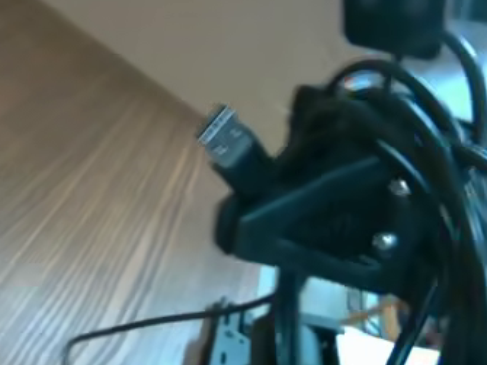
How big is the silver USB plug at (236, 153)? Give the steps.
Real size ≈ 3.0 cm
Endpoints: (209, 119), (266, 191)
Size in the image = √((266 - 209)² + (191 - 119)²) = 92 px
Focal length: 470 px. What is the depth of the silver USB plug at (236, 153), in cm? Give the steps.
Depth = focal length × real size / size in the image = 470 × 3.0 / 92 = 15.3 cm
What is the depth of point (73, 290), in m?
0.488
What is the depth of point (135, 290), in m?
0.533
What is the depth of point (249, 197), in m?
0.154
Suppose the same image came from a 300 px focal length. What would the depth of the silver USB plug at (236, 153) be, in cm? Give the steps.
Depth = focal length × real size / size in the image = 300 × 3.0 / 92 = 9.8 cm
